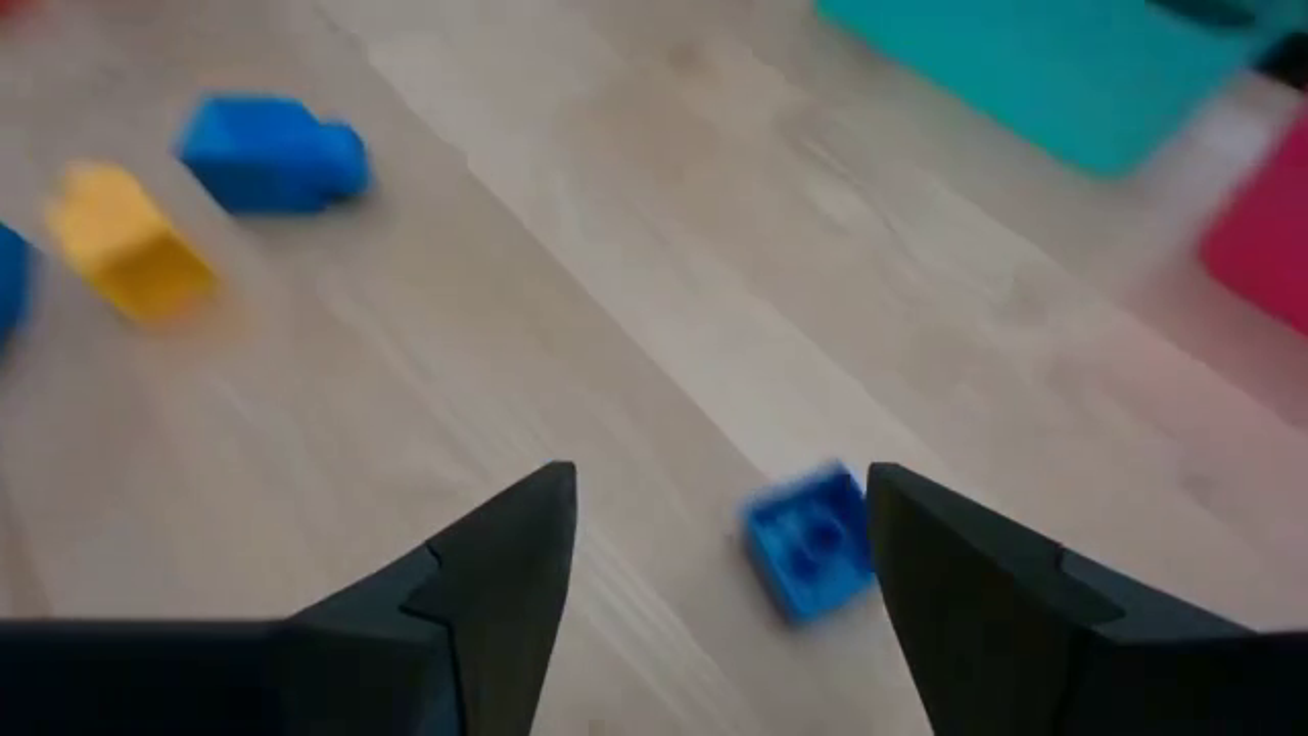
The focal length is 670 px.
1. If every pixel's x is replaced by the image width minus x, which side of the yellow block @ column 129, row 254 does the blue block @ column 806, row 522 land on, right or left?
(A) right
(B) left
B
2. With the origin at the blue block @ column 806, row 522 and x increasing to the right in the image, is the yellow block @ column 129, row 254's x coordinate positive or negative?
(A) positive
(B) negative
B
